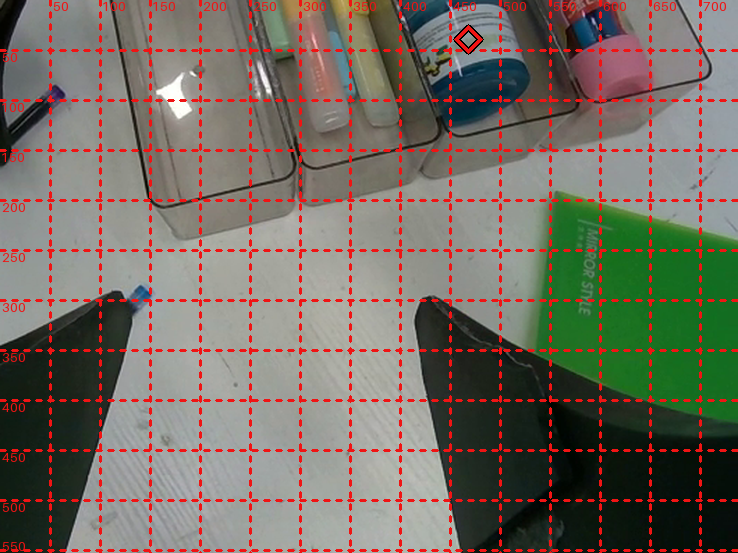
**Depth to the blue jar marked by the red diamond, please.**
Around 11.6in

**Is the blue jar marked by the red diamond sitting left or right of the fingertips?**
Right

